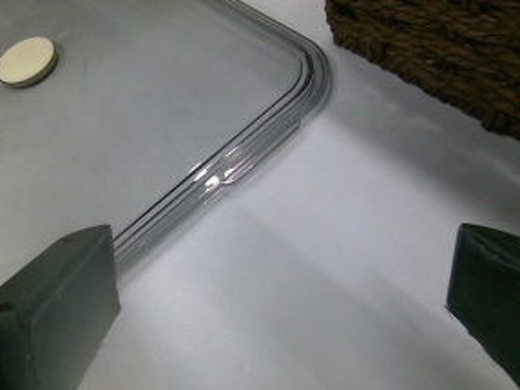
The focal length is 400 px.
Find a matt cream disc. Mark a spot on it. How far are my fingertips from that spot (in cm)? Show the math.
Where the fingertips would meet: at (278, 239), depth ≈ 11.2 cm
Matt cream disc: at (26, 60), depth ≈ 21.9 cm
Forward = object depth - fingertip depth = 21.9 - 11.2 = 10.7 cm
Right of the fingertips ≈ -13.3 cm
Down from the fingertips ≈ -9.4 cm
Distance = √(forward² + right² + down²) = √(10.7² + (-13.3)² + (-9.4)²) = 19.5 cm
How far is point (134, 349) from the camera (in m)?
0.136
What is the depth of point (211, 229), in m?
0.151
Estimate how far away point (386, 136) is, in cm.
15.3
